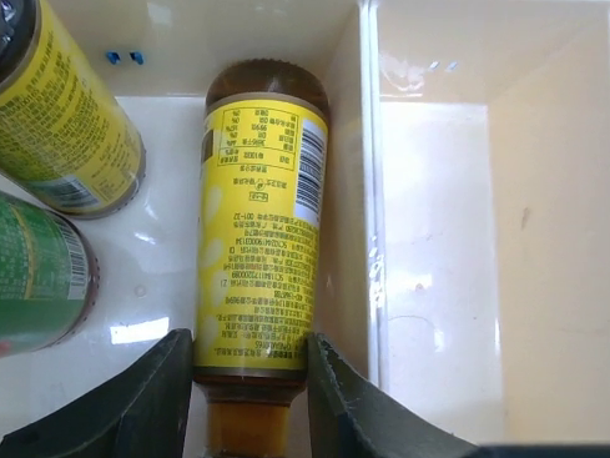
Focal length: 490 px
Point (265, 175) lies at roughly 14.1 centimetres from the camera.
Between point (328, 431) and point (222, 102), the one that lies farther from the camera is point (222, 102).
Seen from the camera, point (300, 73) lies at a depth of 15.4 centimetres.
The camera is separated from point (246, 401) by 12.8 centimetres.
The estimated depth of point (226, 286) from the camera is 13.5 centimetres.
